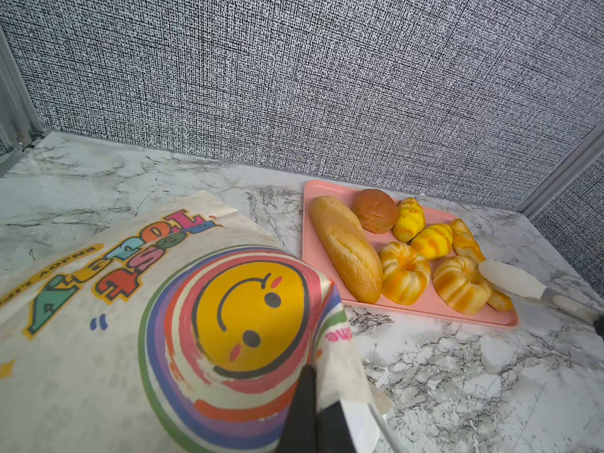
### What's the distance from my viewpoint to the point at [68, 433]?
~100 millimeters

### how far is the paper bag seen at [110, 336] from the point at [344, 366] in real life
~106 millimeters

### How far away from the viewer does the point at [380, 35] sit?
~456 millimeters

